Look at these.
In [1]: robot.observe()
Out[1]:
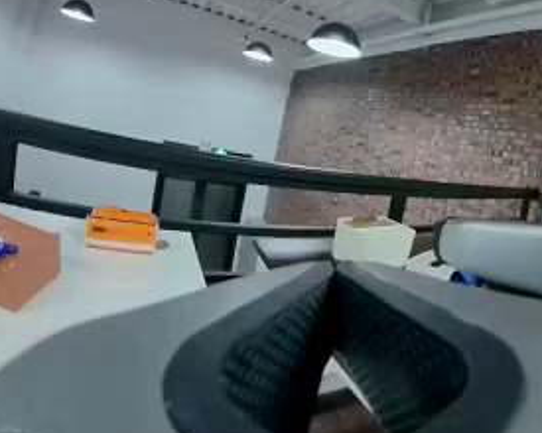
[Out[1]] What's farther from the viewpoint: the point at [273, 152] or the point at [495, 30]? The point at [273, 152]
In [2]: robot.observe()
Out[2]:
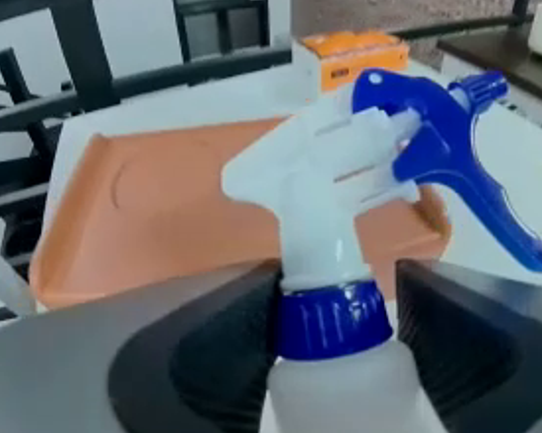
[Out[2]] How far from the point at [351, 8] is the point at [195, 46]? 3.89 meters
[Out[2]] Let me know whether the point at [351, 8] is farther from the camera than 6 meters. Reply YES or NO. NO
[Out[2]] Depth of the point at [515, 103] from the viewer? 0.50 meters
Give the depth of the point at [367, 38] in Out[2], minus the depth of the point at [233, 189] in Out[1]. -7.65 meters
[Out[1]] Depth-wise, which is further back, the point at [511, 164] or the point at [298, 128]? The point at [298, 128]
